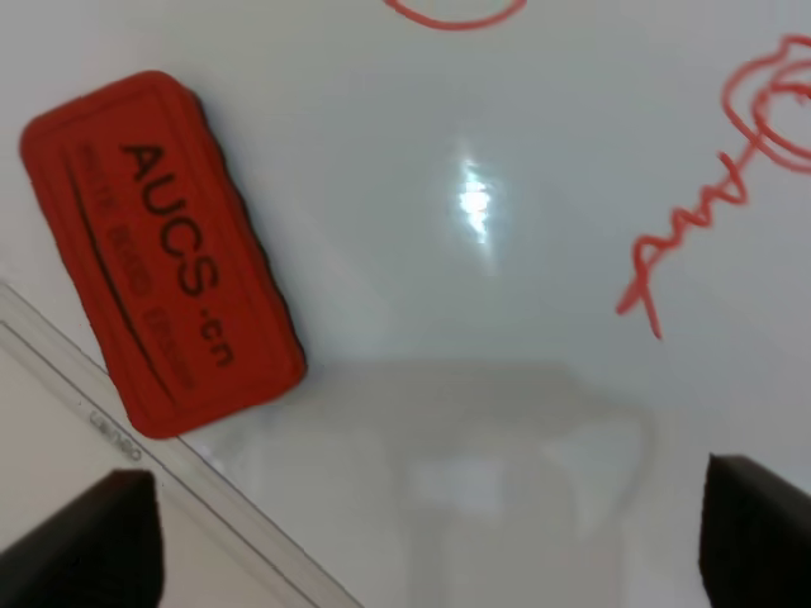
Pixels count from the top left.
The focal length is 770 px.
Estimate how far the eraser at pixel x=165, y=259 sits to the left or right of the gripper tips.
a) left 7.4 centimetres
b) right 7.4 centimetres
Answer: a) left 7.4 centimetres
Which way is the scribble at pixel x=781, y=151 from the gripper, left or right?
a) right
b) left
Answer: a) right
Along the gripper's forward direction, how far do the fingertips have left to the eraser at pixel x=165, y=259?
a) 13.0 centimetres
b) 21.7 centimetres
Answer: a) 13.0 centimetres
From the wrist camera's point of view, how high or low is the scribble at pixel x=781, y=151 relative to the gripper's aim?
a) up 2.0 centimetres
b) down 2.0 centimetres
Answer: a) up 2.0 centimetres
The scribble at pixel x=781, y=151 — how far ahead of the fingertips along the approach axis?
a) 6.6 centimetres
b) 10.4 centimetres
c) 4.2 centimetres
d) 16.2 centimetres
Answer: d) 16.2 centimetres
